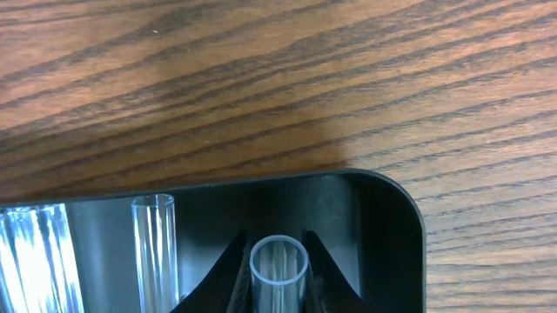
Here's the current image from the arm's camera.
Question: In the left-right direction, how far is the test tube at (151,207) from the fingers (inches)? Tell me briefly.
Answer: Close to 2.4 in to the left.

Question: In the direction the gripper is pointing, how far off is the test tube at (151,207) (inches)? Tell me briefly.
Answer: About 1.1 in along the axis.

